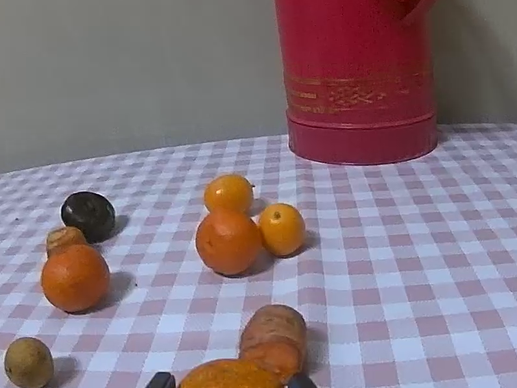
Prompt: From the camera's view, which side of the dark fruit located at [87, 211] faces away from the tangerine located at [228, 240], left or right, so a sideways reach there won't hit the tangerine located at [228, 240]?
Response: left

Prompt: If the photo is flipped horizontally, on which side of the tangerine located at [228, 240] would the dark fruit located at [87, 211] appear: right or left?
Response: right

